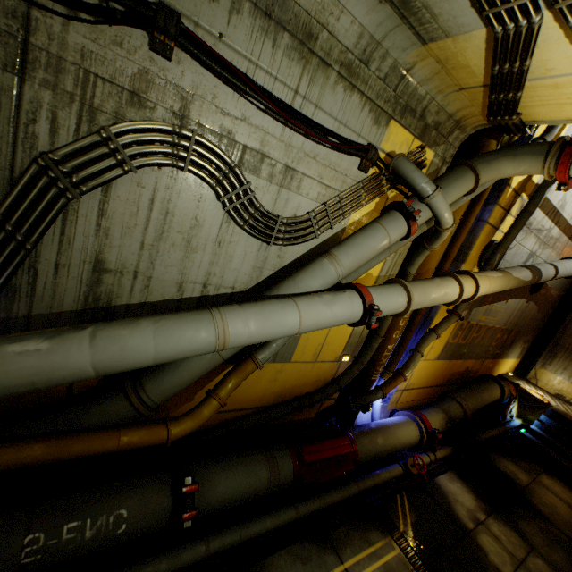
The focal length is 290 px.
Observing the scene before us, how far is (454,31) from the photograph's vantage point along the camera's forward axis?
10.8ft

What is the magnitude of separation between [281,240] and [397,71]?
289 cm

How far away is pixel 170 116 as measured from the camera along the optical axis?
3021mm

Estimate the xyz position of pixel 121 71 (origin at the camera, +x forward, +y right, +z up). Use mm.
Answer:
(2697, -1547, 2019)

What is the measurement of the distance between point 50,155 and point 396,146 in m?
4.59

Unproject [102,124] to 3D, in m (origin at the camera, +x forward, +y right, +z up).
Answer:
(2.78, -1.79, 1.57)

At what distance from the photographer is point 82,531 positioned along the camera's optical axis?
125 inches

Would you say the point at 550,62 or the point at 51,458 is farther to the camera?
the point at 550,62

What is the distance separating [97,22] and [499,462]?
12395 mm

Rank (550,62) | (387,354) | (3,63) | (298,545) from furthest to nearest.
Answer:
1. (387,354)
2. (298,545)
3. (550,62)
4. (3,63)

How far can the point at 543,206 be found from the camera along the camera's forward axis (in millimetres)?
8148

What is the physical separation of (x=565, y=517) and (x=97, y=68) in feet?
41.4

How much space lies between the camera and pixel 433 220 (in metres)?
5.29

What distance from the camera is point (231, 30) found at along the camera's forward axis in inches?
117

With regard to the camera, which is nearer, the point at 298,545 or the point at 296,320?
the point at 296,320

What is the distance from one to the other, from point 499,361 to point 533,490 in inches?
209

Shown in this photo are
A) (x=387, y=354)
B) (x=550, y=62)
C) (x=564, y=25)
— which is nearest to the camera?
(x=564, y=25)

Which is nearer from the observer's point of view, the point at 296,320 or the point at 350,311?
the point at 296,320

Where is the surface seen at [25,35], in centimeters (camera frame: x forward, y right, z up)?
(233, -212, 204)

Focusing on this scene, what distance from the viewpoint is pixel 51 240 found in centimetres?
296

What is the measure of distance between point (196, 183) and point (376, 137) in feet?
9.41

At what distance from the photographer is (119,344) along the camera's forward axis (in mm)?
2545

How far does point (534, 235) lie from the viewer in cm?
863
